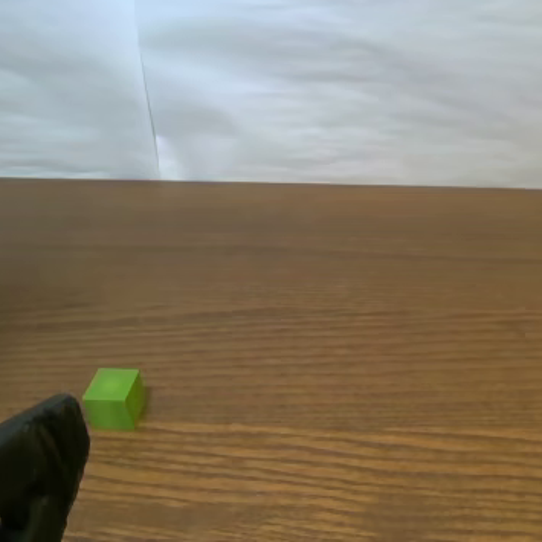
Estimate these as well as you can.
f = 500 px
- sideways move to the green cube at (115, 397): left 13.2 cm
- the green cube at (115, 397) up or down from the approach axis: down
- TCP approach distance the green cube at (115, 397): 15.5 cm
